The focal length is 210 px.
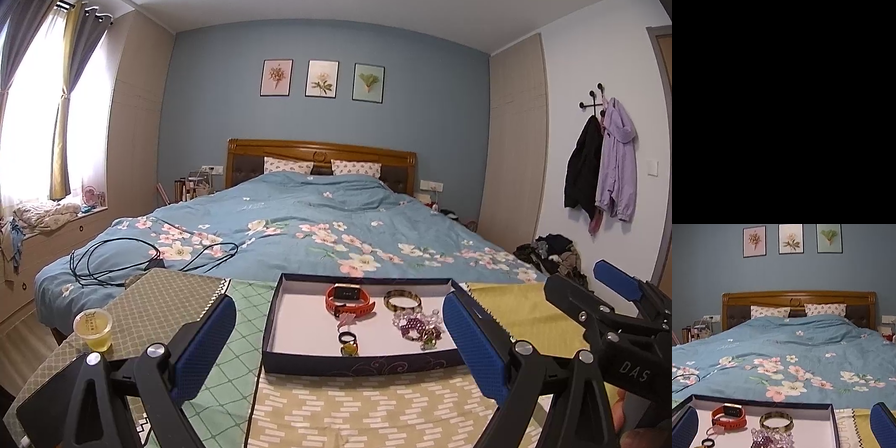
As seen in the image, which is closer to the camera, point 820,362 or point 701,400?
point 701,400

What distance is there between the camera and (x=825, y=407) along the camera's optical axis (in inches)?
15.21

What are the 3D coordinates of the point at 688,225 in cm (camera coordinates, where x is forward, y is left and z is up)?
(256.3, 137.2, 162.7)

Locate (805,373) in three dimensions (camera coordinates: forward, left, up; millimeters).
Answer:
(910, -95, -162)

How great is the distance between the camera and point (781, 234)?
7.763 feet

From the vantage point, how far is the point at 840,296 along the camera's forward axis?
2.275 m

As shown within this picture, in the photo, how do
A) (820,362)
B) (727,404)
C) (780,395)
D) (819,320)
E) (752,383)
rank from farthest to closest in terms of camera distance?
(819,320), (820,362), (752,383), (780,395), (727,404)

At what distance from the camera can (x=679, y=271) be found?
105.55 inches

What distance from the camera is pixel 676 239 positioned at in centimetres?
262.6

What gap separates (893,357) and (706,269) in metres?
2.453

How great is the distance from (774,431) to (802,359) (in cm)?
74.5

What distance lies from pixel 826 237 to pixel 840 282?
0.567 meters

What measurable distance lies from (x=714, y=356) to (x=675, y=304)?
2086 millimetres

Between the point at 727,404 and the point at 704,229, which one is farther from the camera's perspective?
the point at 704,229

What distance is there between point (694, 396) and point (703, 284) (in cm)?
252.2

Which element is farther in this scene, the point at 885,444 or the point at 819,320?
the point at 819,320

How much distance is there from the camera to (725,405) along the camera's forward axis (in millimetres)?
392

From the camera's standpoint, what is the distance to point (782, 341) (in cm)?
145.2

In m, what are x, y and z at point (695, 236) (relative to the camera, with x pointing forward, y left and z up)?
(2.568, 1.231, 1.413)

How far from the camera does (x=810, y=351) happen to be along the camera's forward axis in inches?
50.46

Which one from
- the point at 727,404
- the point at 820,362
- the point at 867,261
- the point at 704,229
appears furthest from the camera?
the point at 704,229

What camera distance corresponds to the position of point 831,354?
4.117 ft

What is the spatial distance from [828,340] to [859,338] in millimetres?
282
